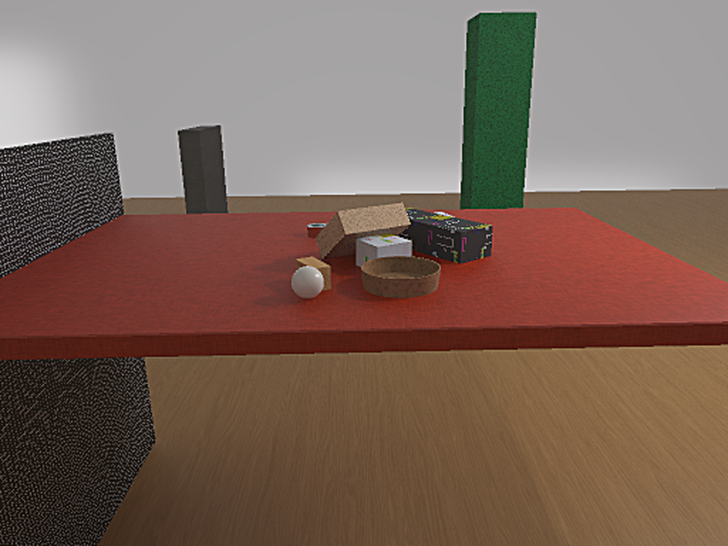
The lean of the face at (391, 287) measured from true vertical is 7°.
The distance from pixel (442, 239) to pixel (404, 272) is 11 cm.
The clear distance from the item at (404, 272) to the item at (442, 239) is 9 cm.
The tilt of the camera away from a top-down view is 73°.
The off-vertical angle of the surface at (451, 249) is 0°.
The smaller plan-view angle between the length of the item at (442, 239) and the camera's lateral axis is 52°.
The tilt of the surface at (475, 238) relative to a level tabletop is 89°.
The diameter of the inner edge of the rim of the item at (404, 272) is 11 cm.
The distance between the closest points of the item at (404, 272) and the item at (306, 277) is 6 cm.
